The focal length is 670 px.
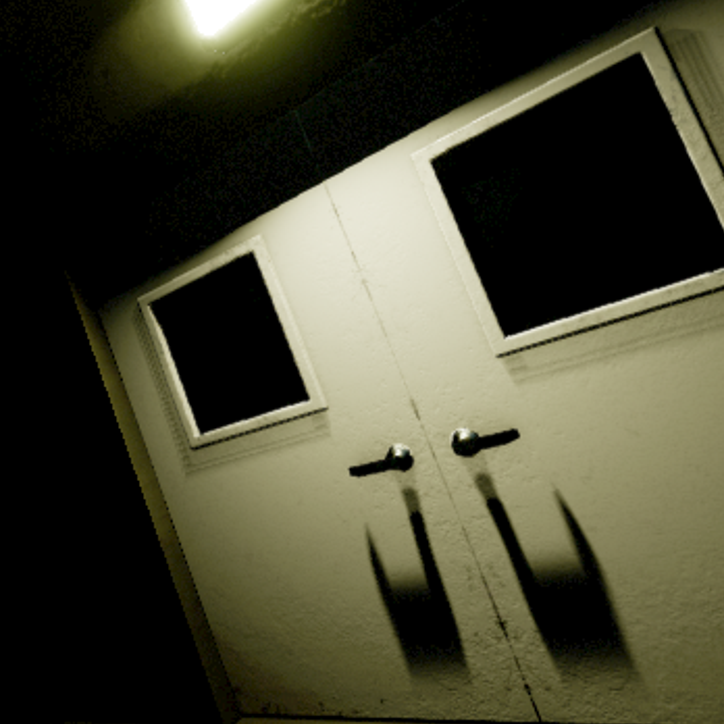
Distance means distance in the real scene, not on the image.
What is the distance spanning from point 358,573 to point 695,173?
6.37 feet

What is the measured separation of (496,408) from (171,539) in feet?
5.95

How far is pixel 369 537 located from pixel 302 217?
1.35 m

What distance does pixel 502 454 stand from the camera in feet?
8.37

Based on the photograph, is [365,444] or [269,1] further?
[365,444]

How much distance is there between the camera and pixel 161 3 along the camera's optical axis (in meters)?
2.60

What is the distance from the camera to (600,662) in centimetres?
258

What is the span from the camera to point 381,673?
3005 mm

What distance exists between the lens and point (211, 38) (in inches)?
94.4

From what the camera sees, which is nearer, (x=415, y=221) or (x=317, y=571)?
(x=415, y=221)

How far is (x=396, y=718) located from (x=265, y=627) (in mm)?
673

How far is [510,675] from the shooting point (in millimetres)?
2742

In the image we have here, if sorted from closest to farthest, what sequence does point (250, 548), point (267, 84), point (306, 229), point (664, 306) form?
point (664, 306) < point (267, 84) < point (306, 229) < point (250, 548)

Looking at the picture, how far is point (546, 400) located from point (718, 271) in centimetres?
65

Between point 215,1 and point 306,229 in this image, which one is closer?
point 215,1

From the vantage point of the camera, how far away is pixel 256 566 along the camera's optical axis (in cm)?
319

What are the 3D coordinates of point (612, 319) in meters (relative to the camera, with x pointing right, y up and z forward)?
(0.77, 0.15, 2.27)

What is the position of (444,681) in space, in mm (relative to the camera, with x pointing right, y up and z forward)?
(288, -1237, 2876)

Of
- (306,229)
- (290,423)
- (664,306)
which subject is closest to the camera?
(664,306)

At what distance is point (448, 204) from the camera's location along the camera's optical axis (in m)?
2.40

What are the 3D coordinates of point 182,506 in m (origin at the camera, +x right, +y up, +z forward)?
(-0.92, -0.71, 3.33)

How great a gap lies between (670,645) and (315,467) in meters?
1.34

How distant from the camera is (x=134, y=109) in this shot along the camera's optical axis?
2.78m
